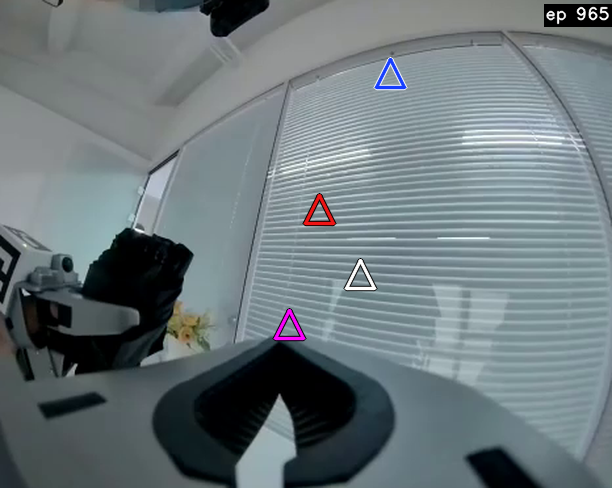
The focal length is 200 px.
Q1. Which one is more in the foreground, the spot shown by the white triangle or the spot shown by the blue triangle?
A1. the spot shown by the white triangle

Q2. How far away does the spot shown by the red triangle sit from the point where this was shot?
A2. 0.621 m

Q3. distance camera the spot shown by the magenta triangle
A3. 0.567 m

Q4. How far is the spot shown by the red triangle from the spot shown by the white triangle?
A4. 0.243 m

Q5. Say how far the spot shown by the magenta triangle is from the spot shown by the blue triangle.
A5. 1.018 m

